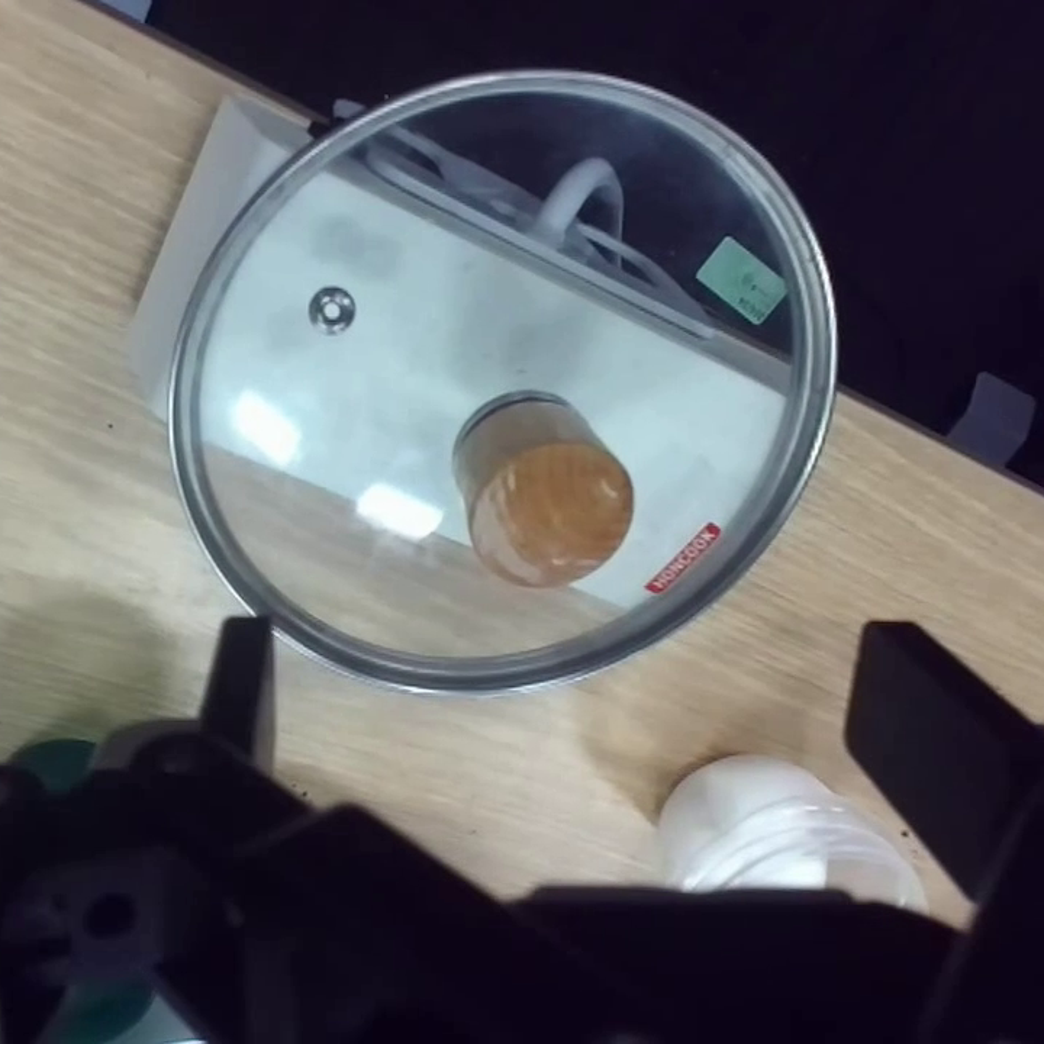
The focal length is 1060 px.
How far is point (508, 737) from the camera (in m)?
0.424
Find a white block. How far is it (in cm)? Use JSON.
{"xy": [206, 232], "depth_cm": 27.4}
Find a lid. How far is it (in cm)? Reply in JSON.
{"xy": [387, 393], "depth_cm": 28.2}
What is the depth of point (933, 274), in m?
1.177
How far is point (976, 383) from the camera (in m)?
1.241
